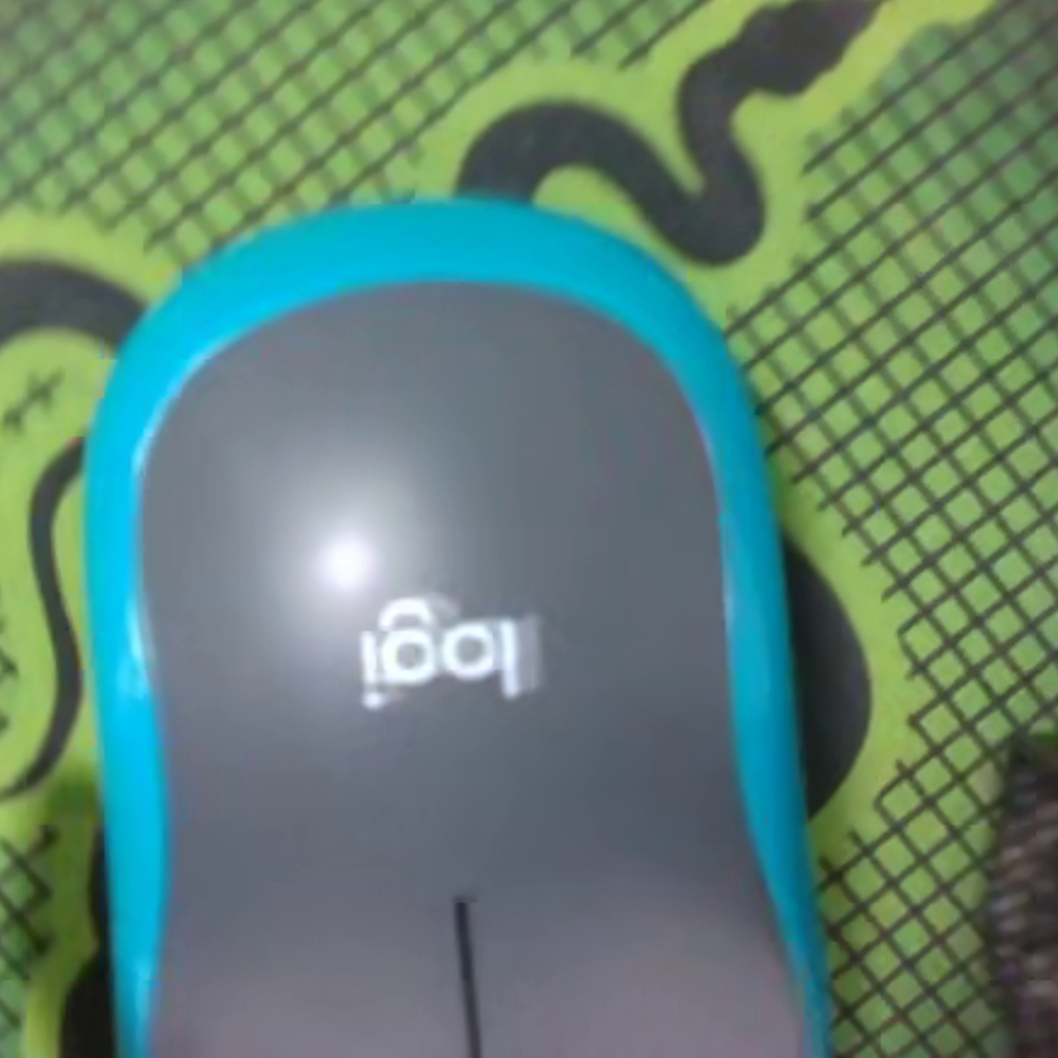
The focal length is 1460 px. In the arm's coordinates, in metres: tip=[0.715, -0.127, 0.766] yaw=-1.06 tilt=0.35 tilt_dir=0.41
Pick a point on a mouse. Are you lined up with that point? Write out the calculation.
Mouse: pixel (452, 649)
Where the gripper would land: (467, 860)
Error right in the picture ≈ -0.002 m
Error up in the picture ≈ 0.019 m
Picture right, in the arm's axes = (cos(yaw), sin(yaw)) = (cos(-1.06), sin(-1.06)) = (0.489, -0.872)
Picture up, in the arm's axes = (-sin(yaw), cos(yaw)) = (0.872, 0.489)
Move = error right · picture right + error up · picture up = -0.002 · (0.489, -0.872) + 0.019 · (0.872, 0.489) = (0.016, 0.011) m
New position = tip + move = (0.715, -0.127) + (0.016, 0.011) = (0.731, -0.116) m
Distance to move = √(0.016² + 0.011²) = 0.019 m
Lined up (within 0.02 m)? 0.019 < 0.02, so yes
